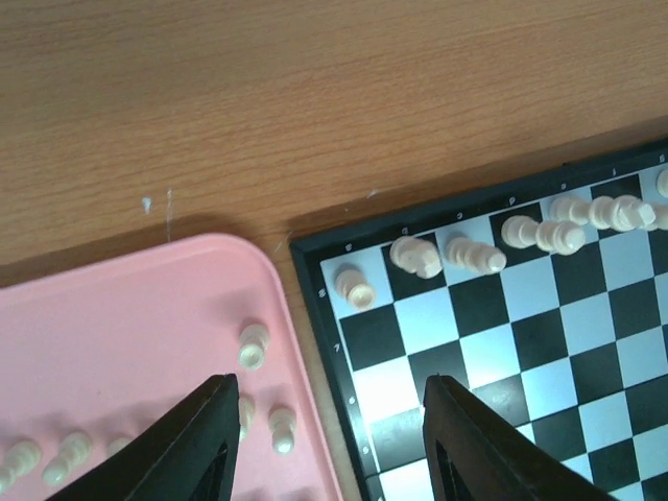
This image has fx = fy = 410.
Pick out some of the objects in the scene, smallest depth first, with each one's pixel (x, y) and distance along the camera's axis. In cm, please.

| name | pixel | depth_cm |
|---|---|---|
| white chess piece | [567, 238] | 18.0 |
| white chess piece | [625, 213] | 18.0 |
| white chess piece | [481, 258] | 18.8 |
| white chess piece | [412, 255] | 19.0 |
| white chess piece | [352, 285] | 19.5 |
| white chess piece | [574, 209] | 21.2 |
| white chess piece | [518, 232] | 21.3 |
| white chess piece | [76, 448] | 21.4 |
| white chess piece | [254, 338] | 21.4 |
| pink tray | [103, 350] | 21.9 |
| white chess piece | [119, 444] | 22.3 |
| white chess piece | [282, 421] | 22.7 |
| white chess piece | [662, 183] | 23.2 |
| black and white chessboard | [571, 352] | 23.9 |

